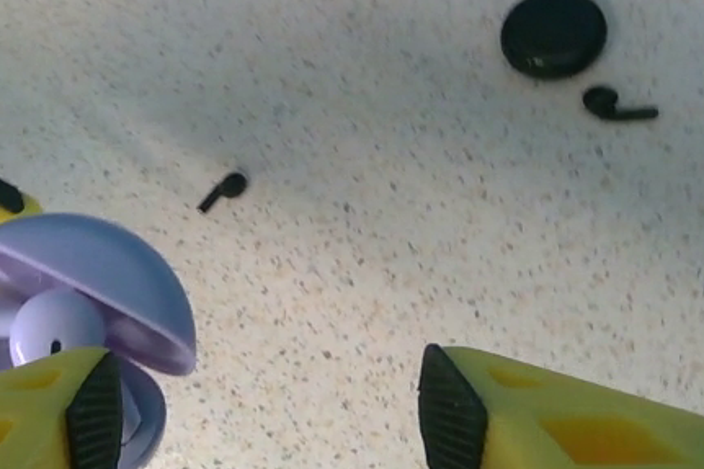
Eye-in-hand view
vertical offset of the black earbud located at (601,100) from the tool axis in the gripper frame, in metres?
Down 0.044 metres.
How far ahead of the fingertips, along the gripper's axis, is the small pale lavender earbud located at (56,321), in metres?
About 0.015 metres.
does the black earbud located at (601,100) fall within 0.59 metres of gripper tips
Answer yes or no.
Yes.
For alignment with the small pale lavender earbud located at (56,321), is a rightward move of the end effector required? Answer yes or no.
No.
